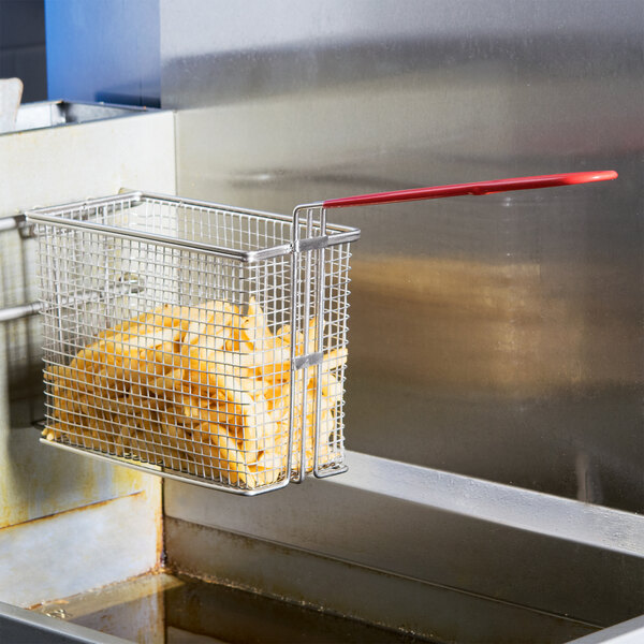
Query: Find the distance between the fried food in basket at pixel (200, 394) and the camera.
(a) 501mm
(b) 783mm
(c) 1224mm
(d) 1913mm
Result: c
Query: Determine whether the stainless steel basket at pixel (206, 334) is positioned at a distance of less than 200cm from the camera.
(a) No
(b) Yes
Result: b
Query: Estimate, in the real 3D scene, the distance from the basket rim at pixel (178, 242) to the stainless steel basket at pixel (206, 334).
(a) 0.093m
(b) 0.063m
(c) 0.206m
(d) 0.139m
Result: b
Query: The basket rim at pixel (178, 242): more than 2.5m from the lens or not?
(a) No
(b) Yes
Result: a
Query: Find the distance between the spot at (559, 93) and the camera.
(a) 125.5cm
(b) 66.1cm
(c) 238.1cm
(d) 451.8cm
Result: a
